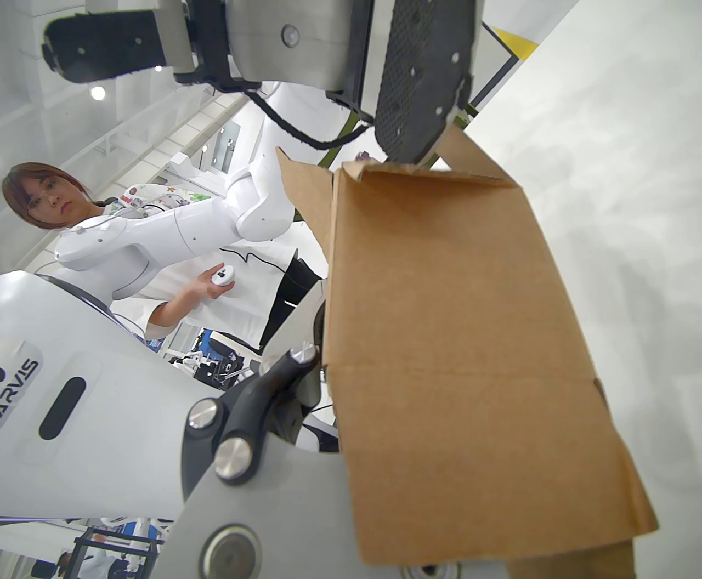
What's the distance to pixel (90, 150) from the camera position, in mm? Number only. 4138
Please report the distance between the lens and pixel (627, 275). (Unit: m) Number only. 0.192
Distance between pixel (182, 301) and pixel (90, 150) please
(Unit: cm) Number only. 563.6
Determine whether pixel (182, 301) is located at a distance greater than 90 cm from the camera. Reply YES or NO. NO
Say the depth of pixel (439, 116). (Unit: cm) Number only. 7.1
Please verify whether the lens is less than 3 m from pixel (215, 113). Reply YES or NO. NO
